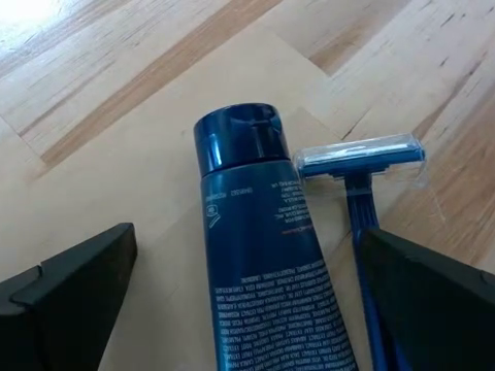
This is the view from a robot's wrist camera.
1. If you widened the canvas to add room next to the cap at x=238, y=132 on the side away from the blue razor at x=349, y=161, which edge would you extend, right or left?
left
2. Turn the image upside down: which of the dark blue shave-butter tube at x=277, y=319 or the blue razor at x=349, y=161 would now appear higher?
the dark blue shave-butter tube
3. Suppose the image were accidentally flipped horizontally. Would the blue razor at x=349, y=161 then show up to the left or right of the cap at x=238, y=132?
left
